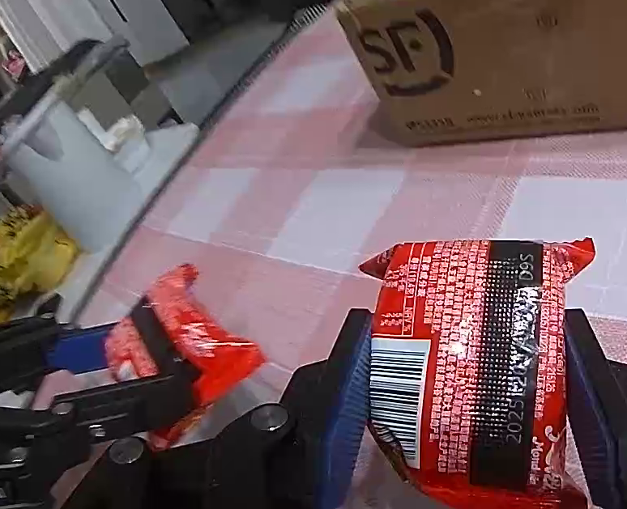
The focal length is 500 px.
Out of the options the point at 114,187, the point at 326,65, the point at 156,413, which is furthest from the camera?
the point at 114,187

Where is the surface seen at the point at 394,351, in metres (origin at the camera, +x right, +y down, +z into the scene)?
(0.016, 0.020, 0.101)

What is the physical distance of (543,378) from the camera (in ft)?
0.284

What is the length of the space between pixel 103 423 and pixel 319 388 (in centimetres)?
10.6

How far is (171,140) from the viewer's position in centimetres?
88.4

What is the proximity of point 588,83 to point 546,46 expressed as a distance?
0.094 ft

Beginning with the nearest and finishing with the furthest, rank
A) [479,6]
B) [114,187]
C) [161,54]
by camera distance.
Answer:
[479,6] < [114,187] < [161,54]

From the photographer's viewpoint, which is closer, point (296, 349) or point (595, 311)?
point (595, 311)

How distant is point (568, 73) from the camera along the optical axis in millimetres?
198

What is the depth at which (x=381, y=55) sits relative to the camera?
0.245 metres

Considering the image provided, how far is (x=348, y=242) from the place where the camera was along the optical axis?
0.281m

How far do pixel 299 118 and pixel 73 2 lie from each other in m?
3.347

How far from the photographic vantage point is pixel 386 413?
0.321 feet

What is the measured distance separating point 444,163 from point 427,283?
189 millimetres

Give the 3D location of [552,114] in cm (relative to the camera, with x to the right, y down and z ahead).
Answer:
(11.9, -7.1, 22.4)

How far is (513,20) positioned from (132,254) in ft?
1.223

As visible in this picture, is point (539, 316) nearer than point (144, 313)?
Yes

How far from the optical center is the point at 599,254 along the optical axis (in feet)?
0.597

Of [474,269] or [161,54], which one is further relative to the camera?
[161,54]

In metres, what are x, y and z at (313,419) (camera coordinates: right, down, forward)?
(-0.001, 0.028, 0.084)

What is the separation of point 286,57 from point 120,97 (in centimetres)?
97.8

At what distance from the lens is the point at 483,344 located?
9.2cm

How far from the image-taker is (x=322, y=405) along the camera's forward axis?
0.086 metres
